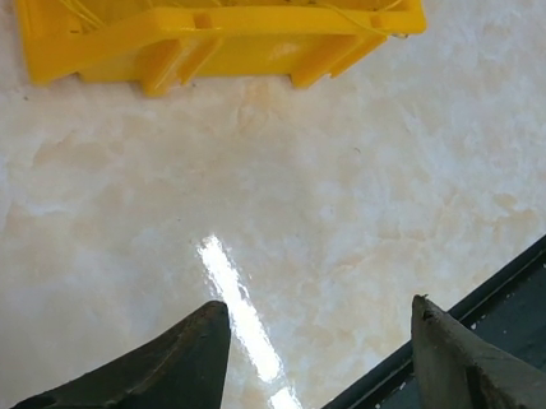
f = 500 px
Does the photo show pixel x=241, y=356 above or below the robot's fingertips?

below

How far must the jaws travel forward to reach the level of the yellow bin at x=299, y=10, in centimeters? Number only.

13.2

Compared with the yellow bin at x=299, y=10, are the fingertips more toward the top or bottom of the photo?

bottom

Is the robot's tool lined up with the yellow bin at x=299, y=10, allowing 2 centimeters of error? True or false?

false

